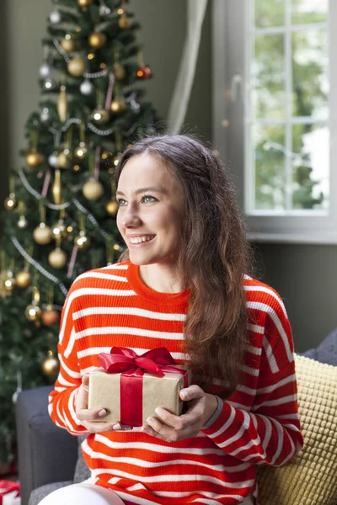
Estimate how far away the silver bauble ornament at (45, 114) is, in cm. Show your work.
Edges: (44, 107), (44, 122)
True span: about 6.0 cm
Span in pixels = 122 - 107 = 15 px
Focal length: about 720 px
Distance = focal length * true span / span in pixels = 720 * 6.0 / 15 = 288.0 cm
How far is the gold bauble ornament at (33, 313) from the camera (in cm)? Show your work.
Edges: (33, 304), (33, 321)
True span: about 6.8 cm
Span in pixels = 321 - 304 = 17 px
Distance = focal length * true span / span in pixels = 720 * 6.8 / 17 = 288.0 cm
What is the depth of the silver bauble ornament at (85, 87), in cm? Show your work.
Edges: (86, 78), (86, 95)
True span: about 6.3 cm
Span in pixels = 95 - 78 = 17 px
Distance = focal length * true span / span in pixels = 720 * 6.3 / 17 = 266.8 cm
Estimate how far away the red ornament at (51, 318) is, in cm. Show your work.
Edges: (41, 317), (58, 317)
True span: about 6.5 cm
Span in pixels = 58 - 41 = 17 px
Distance = focal length * true span / span in pixels = 720 * 6.5 / 17 = 275.3 cm
